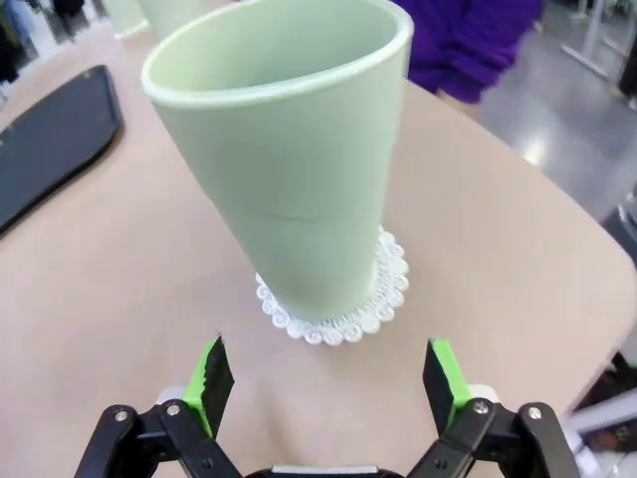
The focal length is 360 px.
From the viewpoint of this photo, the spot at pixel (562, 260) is 0.212 m away.
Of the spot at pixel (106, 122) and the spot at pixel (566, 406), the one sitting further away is the spot at pixel (106, 122).
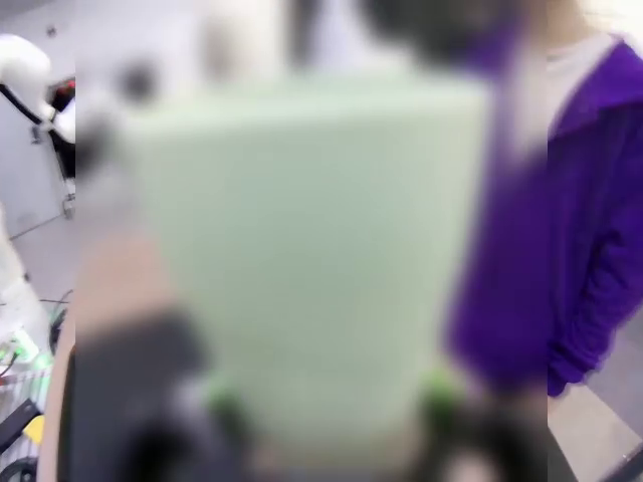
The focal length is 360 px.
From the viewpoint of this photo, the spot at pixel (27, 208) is 3.059 m away.
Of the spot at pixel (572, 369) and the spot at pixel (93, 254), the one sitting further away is the spot at pixel (93, 254).
